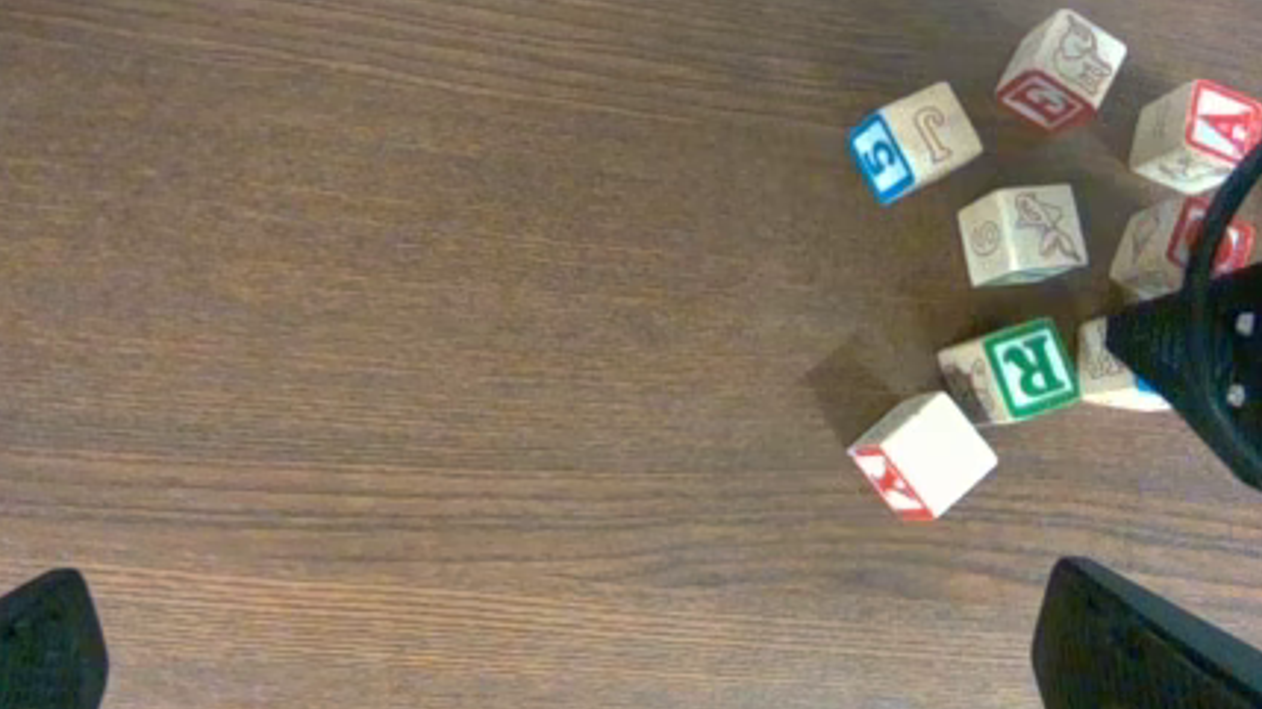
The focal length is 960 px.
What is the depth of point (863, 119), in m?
0.355
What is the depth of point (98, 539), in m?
0.305
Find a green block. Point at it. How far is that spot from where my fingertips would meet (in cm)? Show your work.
Where the fingertips would meet: pixel (567, 619), depth ≈ 9.5 cm
Green block: pixel (1028, 354), depth ≈ 33.0 cm
Forward = object depth - fingertip depth = 33.0 - 9.5 = 23.5 cm
Right of the fingertips ≈ 15.7 cm
Down from the fingertips ≈ -0.8 cm
Straight-line distance = sqrt(forward^2 + right^2 + down^2) = sqrt(23.5^2 + 15.7^2 + (-0.8)^2) = 28.3 cm
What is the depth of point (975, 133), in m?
0.382
